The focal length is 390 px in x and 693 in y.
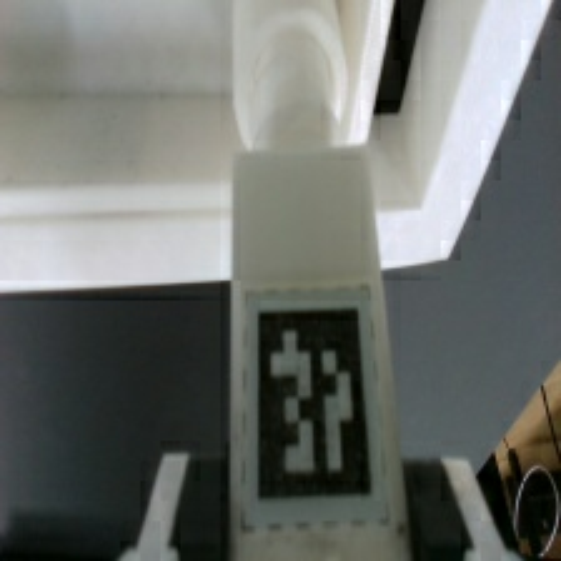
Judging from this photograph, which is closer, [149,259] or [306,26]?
[306,26]

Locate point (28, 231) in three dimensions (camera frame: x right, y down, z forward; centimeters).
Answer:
(-8.4, -0.8, 13.0)

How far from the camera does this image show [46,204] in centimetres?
12.7

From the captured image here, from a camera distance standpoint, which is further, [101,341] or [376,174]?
[101,341]

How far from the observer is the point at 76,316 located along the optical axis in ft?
0.659

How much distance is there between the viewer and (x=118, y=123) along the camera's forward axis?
0.447 ft

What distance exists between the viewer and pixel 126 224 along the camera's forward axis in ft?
0.438

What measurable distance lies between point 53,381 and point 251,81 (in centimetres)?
18.3

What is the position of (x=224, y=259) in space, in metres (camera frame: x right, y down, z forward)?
(-0.022, -0.003, 0.145)

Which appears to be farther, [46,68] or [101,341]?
[101,341]

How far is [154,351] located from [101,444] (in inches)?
3.00

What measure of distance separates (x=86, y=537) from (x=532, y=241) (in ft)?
1.162

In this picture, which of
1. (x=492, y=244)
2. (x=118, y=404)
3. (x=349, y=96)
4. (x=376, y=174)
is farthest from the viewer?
(x=118, y=404)

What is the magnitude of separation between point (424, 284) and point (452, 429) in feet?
0.428

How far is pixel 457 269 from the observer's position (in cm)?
21.8

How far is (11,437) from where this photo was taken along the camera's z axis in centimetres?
24.9

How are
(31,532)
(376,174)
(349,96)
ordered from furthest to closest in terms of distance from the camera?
(31,532), (376,174), (349,96)

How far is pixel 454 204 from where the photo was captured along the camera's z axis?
146 millimetres

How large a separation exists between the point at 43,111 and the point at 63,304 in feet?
0.253

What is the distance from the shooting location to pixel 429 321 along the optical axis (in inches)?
9.44

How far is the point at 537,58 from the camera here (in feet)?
0.520

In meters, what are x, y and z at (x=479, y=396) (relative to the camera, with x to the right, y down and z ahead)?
(0.145, 0.051, 0.296)

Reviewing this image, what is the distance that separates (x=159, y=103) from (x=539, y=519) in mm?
2398
